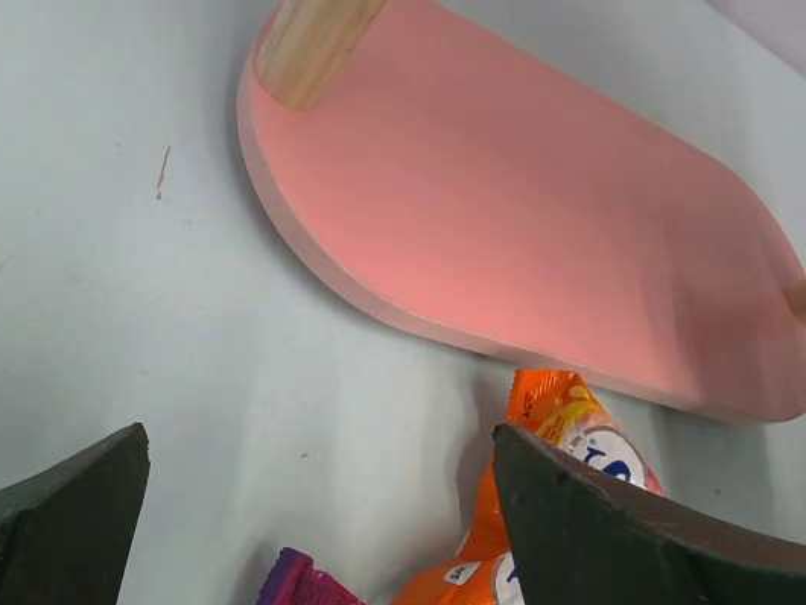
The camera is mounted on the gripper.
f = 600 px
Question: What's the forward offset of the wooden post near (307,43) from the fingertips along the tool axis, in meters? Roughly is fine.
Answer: 0.14 m

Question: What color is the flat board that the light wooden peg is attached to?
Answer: Pink

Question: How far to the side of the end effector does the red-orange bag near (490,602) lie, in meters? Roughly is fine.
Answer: right by 0.06 m

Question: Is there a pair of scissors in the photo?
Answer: No, there isn't.

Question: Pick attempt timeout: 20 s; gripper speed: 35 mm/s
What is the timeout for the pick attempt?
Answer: 20 s

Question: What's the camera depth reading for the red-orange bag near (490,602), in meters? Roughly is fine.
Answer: 0.20 m

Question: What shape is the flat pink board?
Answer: It is a long rectangle with rounded corners.

